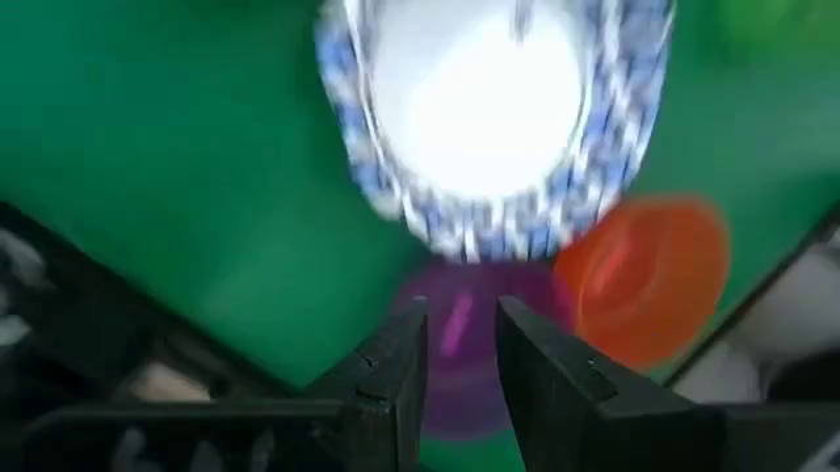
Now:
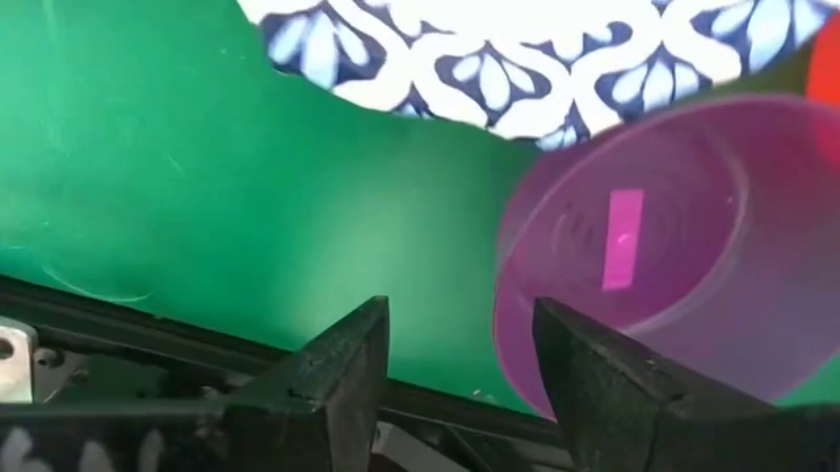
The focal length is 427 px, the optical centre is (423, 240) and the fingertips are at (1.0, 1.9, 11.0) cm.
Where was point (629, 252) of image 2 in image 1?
[458, 331]
